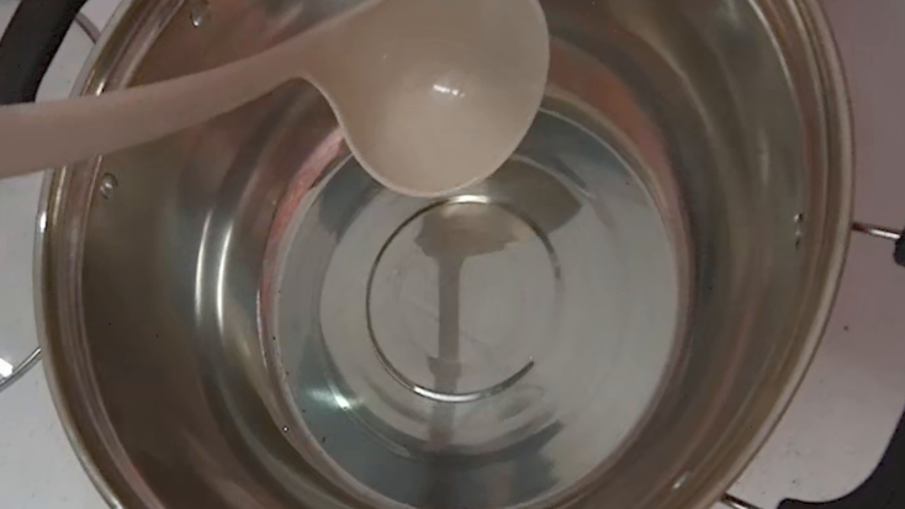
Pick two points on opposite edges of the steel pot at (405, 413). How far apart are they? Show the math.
True span ~ 26.0 cm
Edge pixels: (37, 292), (849, 148)
Span in the image = sqrt((849 - 37)**2 + (292 - 148)**2) = 825 px
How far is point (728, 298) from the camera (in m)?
0.29
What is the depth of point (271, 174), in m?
0.39
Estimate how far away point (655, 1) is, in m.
0.29
